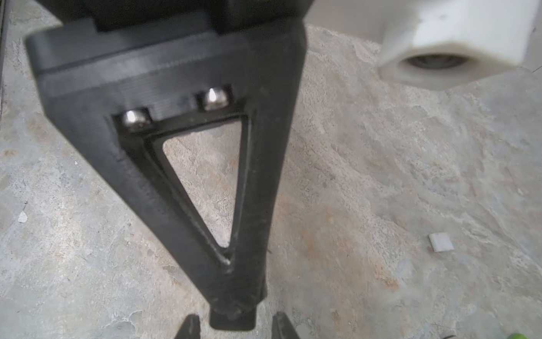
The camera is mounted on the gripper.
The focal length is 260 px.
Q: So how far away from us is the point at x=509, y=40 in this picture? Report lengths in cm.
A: 7.8 centimeters
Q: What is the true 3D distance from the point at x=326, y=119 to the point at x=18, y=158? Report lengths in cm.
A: 30.7 centimeters
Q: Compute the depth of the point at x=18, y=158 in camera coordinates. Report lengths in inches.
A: 7.7 inches
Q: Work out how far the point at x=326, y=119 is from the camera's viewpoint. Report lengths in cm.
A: 31.4 centimeters
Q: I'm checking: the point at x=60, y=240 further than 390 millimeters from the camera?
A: no
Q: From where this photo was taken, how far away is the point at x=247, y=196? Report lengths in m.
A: 0.076 meters
